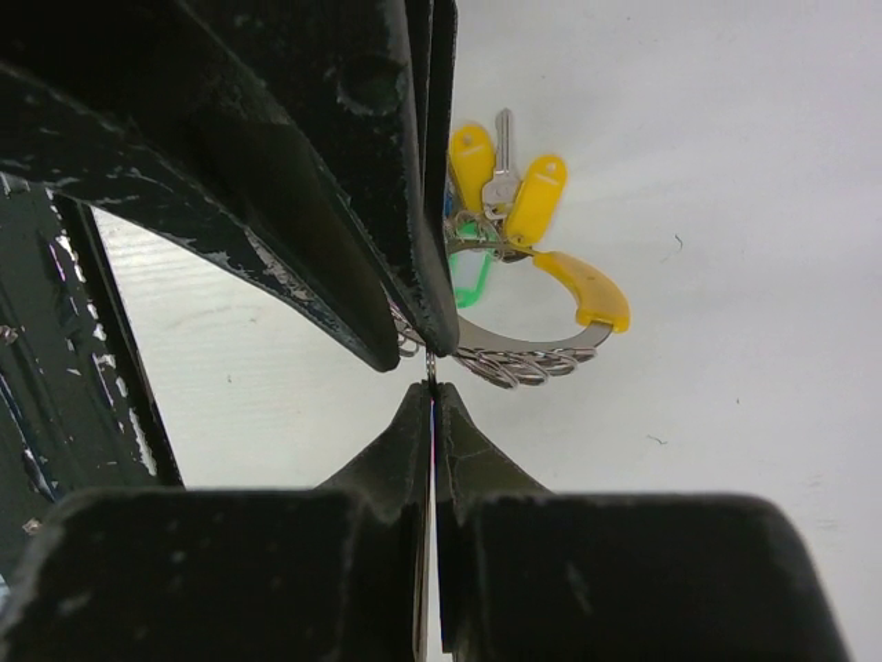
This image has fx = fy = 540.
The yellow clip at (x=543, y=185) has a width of 20 millimetres.
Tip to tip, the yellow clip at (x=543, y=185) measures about 48 millimetres.
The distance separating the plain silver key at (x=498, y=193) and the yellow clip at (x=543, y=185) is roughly 24 millimetres.
